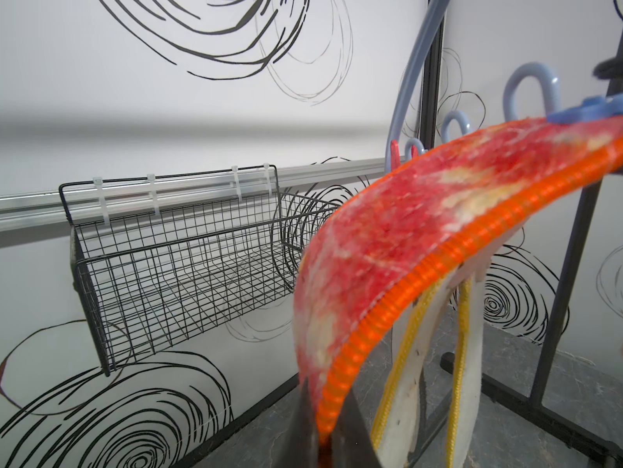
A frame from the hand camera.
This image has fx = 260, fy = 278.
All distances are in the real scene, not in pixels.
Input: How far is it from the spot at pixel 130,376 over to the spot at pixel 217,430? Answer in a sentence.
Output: I get 19.6 centimeters.
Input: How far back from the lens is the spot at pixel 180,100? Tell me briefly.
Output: 35.3 centimeters or so.
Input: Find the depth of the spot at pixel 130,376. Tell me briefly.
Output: 39.4 centimeters.
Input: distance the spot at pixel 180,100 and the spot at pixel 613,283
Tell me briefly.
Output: Roughly 82.7 centimeters in a straight line.
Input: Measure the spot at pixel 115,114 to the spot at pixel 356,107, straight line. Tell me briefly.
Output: Somewhere around 41.8 centimeters.
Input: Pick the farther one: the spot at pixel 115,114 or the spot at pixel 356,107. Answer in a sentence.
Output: It would be the spot at pixel 356,107.
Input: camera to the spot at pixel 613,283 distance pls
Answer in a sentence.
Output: It's 48.7 centimeters away.
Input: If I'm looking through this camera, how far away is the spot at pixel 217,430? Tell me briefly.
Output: 48.8 centimeters, roughly.
